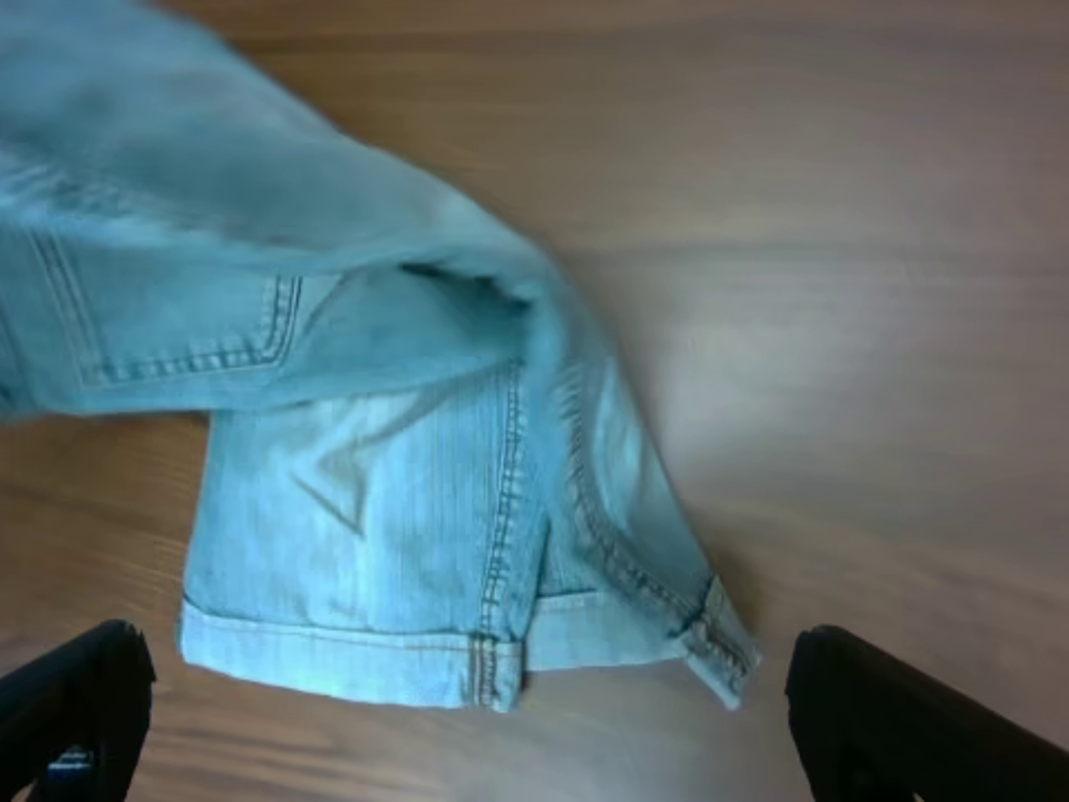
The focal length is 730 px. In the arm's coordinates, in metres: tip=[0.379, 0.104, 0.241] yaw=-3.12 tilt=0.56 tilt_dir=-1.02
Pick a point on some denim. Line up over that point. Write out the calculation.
Denim: at (442, 419)
Where the gripper would land: (630, 501)
Offset right in the picture ~ -0.091 m
Offset up in the picture ~ 0.037 m
Picture right, in the arm's axes = (cos(yaw), sin(yaw)) = (cos(-3.12), sin(-3.12)) = (-1.000, -0.022)
Picture up, in the arm's axes = (-sin(yaw), cos(yaw)) = (0.022, -1.000)
Move = offset right * picture right + offset up * picture up = -0.091 * (-1.000, -0.022) + 0.037 * (0.022, -1.000) = (0.092, -0.035) m
Target = tip + move = (0.379, 0.104) + (0.092, -0.035) = (0.471, 0.069) m
Length of the move = sqrt(0.092**2 + (-0.035)**2) = 0.098 m
Already lined up (within 0.02 m)? 0.098 >= 0.02, so no
